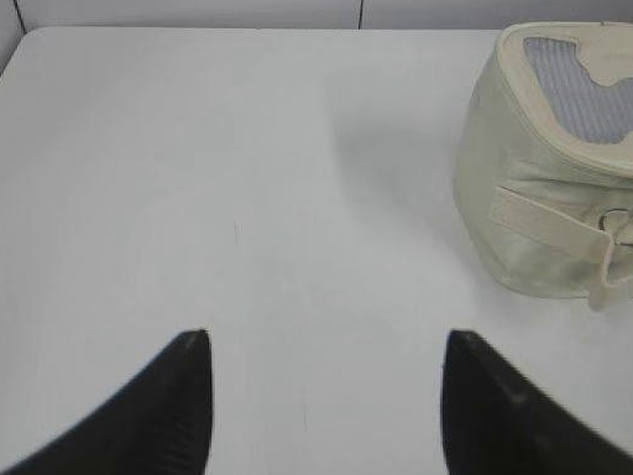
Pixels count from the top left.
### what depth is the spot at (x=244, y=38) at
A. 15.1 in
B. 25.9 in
B. 25.9 in

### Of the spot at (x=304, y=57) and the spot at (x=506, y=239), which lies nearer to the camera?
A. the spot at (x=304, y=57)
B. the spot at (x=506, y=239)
B. the spot at (x=506, y=239)

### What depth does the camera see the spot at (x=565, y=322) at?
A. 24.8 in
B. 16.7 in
B. 16.7 in

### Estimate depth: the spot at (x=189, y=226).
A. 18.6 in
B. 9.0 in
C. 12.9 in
A. 18.6 in

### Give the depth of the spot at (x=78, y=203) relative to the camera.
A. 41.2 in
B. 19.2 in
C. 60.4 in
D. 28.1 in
B. 19.2 in

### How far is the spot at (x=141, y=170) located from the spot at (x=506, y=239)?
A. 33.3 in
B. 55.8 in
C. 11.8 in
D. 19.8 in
C. 11.8 in

